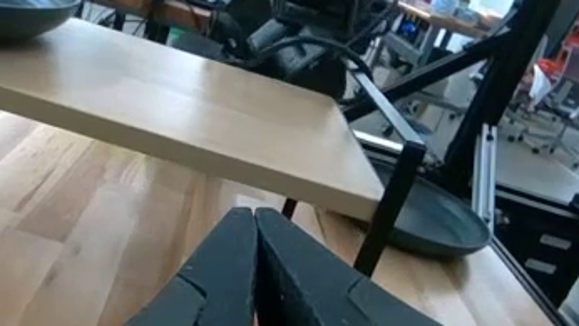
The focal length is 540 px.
<question>Please tell me the depth of the point at column 57, row 39 as seen from the camera. Give it in millimetres. Leave out the unit.</question>
<answer>337</answer>
<question>What's nearer the camera in this picture, the point at column 19, row 261 or the point at column 164, row 136?</question>
<answer>point at column 164, row 136</answer>
<question>dist the point at column 164, row 136 to the point at column 19, row 261 (millimetres)? Leave out the unit.</question>
<answer>190</answer>
<question>Is it the point at column 450, row 223 or the point at column 19, row 71 that's farther from the camera?</question>
<answer>point at column 450, row 223</answer>
